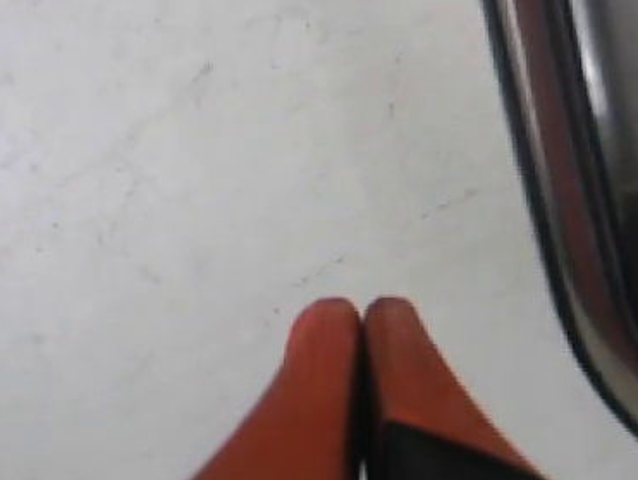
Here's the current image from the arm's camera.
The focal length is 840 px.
camera to the point at x=100, y=102 distance pls
A: 197 mm
B: 295 mm
=> A
Distance from the point at x=403, y=195 to the point at x=374, y=429?
A: 70 mm
B: 104 mm
=> B
Judging by depth only, is the point at x=11, y=40 nearer to the viewer than the point at x=38, y=427?
A: No
B: Yes
=> B
How far is the point at x=11, y=40 away from the point at x=83, y=112?
=> 23 mm
Tell me the distance between the camera and the point at x=83, y=112.
A: 55 mm
B: 104 mm
C: 29 mm
D: 199 mm
=> D
is the camera less than 430 mm away from the point at x=403, y=195
A: Yes
B: No
=> A
the depth at the point at x=374, y=429?
A: 50 mm
B: 98 mm
=> B
